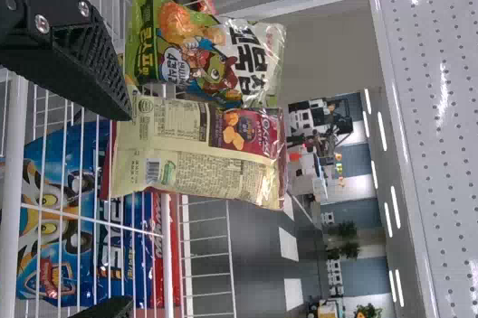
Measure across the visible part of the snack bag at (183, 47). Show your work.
True span ≈ 22.2 cm
Edge pixels: (128, 33), (281, 72)
Span in the image = sqrt((281 - 128)^2 + (72 - 33)^2) = 158 px
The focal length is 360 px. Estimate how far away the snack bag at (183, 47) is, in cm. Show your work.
Distance = focal length * true span / span in the image = 360 * 22.2 / 158 = 50.6 cm
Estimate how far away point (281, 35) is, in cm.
55.9
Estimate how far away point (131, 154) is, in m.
0.420
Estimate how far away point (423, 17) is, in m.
0.495
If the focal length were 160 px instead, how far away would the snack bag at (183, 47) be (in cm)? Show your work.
Distance = focal length * true span / span in the image = 160 * 22.2 / 158 = 22.5 cm
